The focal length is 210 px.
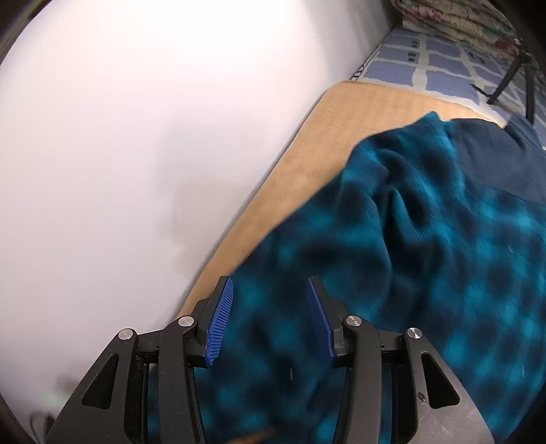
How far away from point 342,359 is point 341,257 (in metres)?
0.13

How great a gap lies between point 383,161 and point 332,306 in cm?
19.6

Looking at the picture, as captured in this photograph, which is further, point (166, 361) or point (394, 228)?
point (394, 228)

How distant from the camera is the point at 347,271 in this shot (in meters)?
0.18

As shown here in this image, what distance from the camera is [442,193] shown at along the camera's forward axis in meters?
0.17

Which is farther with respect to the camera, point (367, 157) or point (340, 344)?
point (367, 157)

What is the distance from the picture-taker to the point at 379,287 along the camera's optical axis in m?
0.16

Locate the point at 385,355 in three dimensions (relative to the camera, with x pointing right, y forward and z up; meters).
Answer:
(0.049, 0.063, -0.051)

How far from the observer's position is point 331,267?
0.19 m

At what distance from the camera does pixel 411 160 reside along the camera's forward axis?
0.20 m

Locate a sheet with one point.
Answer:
(426, 65)

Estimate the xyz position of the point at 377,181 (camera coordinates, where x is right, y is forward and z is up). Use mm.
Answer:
(122, 199, 51)

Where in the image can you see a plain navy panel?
(494, 160)

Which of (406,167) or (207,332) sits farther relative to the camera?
(406,167)

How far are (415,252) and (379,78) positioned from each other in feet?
1.48

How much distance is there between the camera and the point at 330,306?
0.294 ft

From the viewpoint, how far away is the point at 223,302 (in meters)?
0.09

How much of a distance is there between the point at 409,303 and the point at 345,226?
9.7cm

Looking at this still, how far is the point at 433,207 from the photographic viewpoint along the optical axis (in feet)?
0.53
